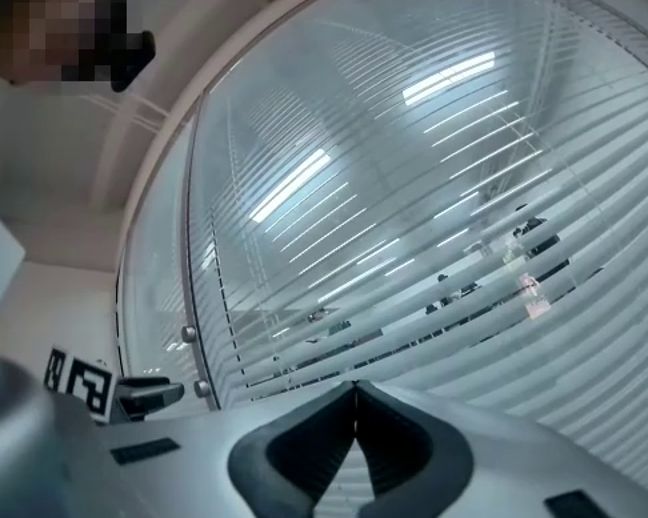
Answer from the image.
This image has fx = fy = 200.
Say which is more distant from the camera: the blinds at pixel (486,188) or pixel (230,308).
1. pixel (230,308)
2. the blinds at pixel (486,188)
1. pixel (230,308)
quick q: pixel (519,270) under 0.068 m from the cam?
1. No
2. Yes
1. No
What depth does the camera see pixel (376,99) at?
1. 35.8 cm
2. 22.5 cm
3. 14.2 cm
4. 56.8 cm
2. 22.5 cm
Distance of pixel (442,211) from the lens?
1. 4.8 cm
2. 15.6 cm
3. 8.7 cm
2. 15.6 cm
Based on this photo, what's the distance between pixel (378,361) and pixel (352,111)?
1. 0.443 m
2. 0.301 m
2. 0.301 m
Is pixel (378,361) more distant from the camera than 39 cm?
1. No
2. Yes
1. No
